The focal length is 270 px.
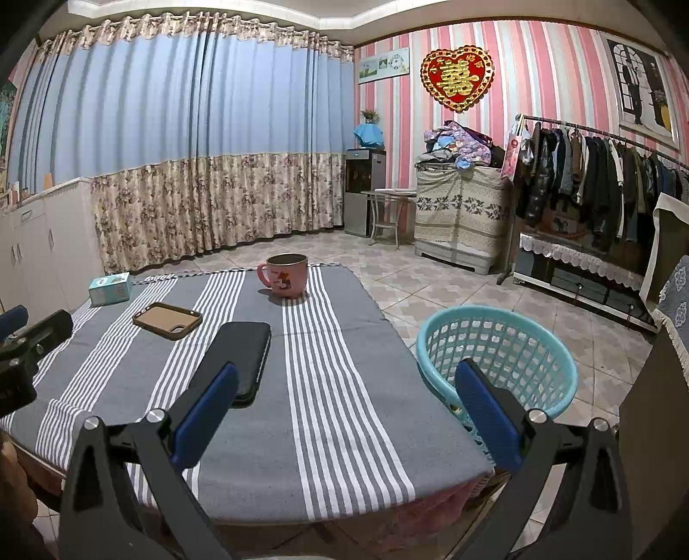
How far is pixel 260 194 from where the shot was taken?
2.58m

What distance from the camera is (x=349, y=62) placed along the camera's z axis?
2.60m

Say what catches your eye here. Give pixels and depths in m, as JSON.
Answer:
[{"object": "round turquoise plastic lattice basket", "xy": [495, 349], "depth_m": 0.419}]

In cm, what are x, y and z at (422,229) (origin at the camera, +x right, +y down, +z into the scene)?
(69.0, -47.3, 227.7)

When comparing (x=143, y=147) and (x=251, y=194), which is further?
(x=251, y=194)

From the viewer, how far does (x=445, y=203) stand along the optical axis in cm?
203.6

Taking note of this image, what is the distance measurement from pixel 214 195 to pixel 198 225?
0.33 meters

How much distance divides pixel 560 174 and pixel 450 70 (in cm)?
165.5

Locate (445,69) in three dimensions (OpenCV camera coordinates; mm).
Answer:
(1045, -2217, 1944)

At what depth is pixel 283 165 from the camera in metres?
2.61

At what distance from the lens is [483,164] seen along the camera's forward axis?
5.680 ft

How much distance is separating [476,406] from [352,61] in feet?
12.86

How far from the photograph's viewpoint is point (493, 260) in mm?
1967

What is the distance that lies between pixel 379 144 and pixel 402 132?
309mm

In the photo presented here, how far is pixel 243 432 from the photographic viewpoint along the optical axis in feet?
0.70

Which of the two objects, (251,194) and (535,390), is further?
(251,194)

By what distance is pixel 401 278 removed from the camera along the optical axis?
1.90 meters

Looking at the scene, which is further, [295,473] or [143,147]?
[143,147]
